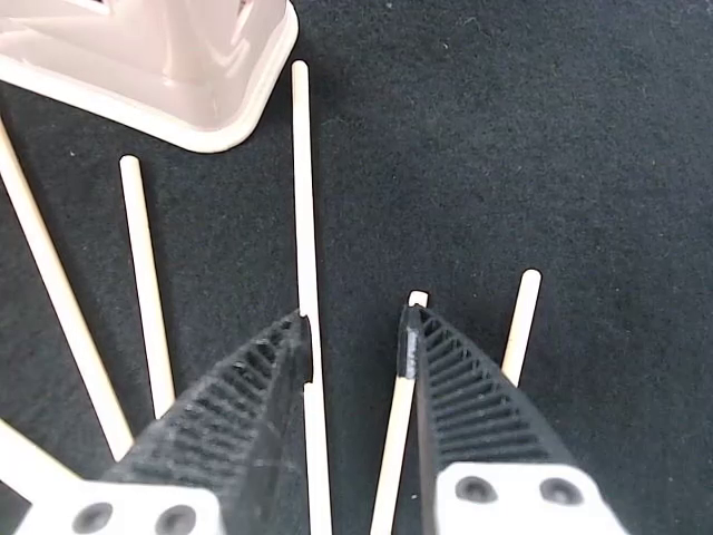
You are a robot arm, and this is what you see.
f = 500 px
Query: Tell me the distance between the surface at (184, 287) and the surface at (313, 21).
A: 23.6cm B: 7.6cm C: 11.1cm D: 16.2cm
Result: C
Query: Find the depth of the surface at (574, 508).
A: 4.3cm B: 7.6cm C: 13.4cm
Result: B
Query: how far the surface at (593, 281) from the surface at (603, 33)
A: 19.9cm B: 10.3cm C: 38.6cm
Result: B
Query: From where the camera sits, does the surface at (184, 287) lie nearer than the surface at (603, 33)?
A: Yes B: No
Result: A
